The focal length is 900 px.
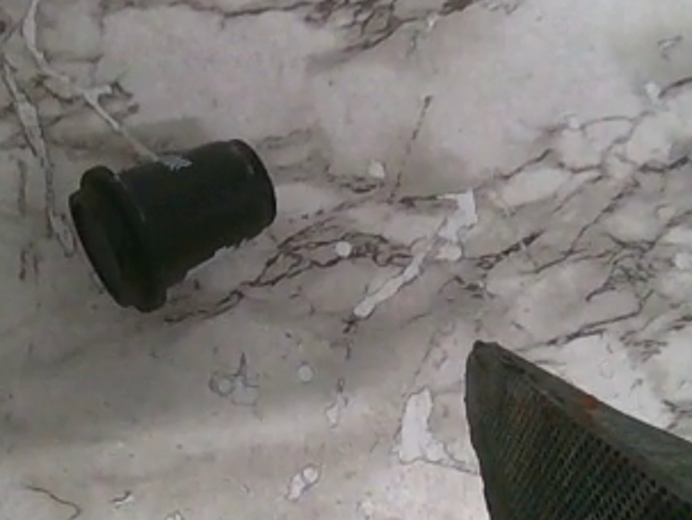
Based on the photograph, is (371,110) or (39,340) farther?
(371,110)

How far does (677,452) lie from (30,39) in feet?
0.62

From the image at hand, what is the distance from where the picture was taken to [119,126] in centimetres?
22.9

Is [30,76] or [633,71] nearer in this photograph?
[30,76]

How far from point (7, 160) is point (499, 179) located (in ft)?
0.43

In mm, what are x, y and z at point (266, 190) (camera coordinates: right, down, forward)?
(-19, -16, 211)

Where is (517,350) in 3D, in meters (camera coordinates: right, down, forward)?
(0.044, 0.024, 0.243)

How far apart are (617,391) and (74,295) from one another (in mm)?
144

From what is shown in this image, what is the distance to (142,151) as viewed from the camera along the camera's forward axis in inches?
9.02

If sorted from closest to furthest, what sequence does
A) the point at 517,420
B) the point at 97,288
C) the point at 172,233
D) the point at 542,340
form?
the point at 517,420 < the point at 172,233 < the point at 97,288 < the point at 542,340

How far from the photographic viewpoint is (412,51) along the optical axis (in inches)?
9.96

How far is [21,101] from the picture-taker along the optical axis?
0.735 ft

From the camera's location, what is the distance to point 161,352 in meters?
0.22

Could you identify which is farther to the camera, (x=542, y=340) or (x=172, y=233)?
(x=542, y=340)

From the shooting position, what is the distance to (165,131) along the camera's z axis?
0.760 feet

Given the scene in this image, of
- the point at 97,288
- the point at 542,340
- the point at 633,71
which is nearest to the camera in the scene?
the point at 97,288

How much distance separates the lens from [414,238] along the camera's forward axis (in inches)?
9.54

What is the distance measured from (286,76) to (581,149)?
0.277 ft

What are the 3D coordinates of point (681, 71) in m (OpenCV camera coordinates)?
(0.095, -0.054, 0.271)

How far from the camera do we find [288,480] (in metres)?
0.22

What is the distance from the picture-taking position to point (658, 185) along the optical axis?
0.26 m

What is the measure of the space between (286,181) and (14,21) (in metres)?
0.08

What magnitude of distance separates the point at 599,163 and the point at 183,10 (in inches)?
4.81
